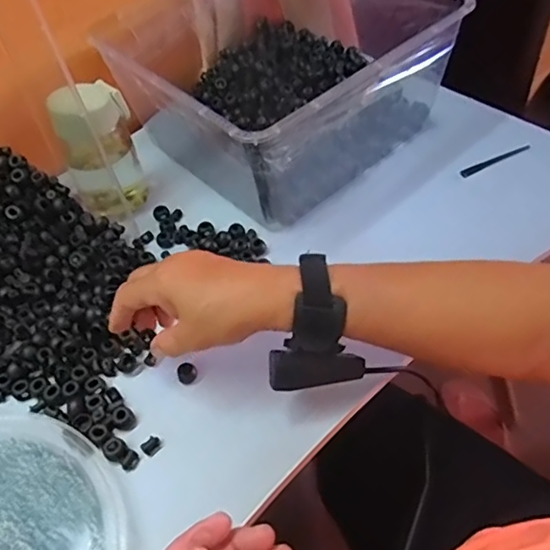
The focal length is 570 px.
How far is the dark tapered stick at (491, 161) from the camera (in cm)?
62.5
